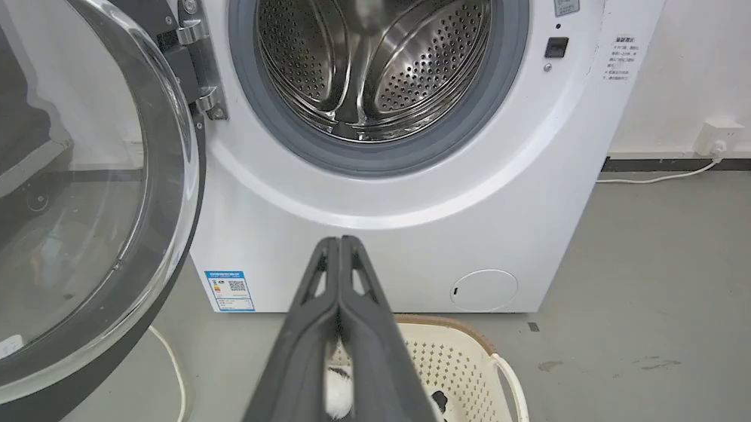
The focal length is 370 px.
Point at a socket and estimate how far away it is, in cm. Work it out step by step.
Position in the image: (719, 136)
Opposite edges: (710, 156), (727, 119)
Size in the image = √((727 - 710)² + (156 - 119)²) = 41 px
Actual size ≈ 10.4 cm
Depth = focal length × actual size / size in the image = 370 × 10.4 / 41 = 93.9 cm
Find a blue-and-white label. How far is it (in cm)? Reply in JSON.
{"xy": [227, 281], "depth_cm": 64.3}
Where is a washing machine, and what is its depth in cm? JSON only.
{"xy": [190, 75], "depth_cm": 40.5}
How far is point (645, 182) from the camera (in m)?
1.027
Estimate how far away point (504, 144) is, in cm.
48.3
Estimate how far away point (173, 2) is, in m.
0.397
